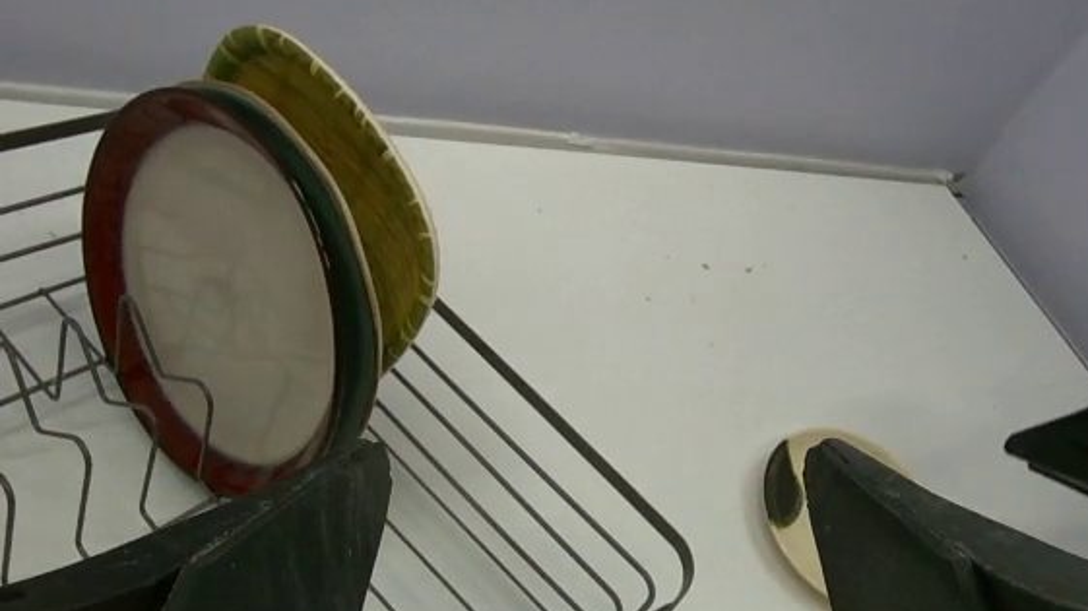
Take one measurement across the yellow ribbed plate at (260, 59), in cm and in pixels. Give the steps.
Actual size ≈ 15.2 cm
Opposite edges: (248, 26), (426, 317)
Size in pixels = √((426 − 248)² + (317 − 26)²) = 341 px
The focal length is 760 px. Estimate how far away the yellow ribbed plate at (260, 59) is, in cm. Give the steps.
Depth = focal length × actual size / size in pixels = 760 × 15.2 / 341 = 33.9 cm
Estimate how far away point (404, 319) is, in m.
0.352
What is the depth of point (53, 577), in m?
0.081
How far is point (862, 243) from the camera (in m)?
0.798
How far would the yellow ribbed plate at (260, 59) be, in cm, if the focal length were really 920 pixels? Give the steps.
Depth = focal length × actual size / size in pixels = 920 × 15.2 / 341 = 41.0 cm
